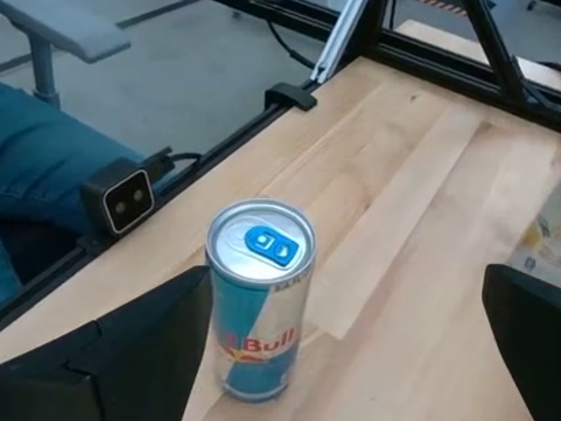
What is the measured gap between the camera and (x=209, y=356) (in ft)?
1.007

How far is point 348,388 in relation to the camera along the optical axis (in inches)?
11.61

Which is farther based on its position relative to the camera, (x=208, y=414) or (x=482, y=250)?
(x=482, y=250)

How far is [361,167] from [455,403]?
0.802 ft

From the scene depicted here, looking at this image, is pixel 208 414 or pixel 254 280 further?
pixel 208 414

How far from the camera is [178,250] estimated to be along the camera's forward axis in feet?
1.205

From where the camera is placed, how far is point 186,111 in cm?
187.6

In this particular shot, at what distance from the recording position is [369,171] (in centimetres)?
45.3

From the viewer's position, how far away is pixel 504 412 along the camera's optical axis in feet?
0.943

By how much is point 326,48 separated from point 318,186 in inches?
9.22

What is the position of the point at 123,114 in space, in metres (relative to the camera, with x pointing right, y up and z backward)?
(-0.632, 0.391, -1.832)

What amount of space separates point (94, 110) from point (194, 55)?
2.031 feet

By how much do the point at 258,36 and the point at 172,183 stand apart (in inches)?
86.94

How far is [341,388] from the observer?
29.5 cm

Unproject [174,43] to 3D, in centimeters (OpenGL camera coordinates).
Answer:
(-53.9, 85.6, -228.5)

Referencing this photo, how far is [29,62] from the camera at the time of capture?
80.78 inches

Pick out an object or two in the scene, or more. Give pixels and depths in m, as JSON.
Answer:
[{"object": "blue-and-silver can", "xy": [257, 297], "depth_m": 0.204}]

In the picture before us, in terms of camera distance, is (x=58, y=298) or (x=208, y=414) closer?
(x=208, y=414)
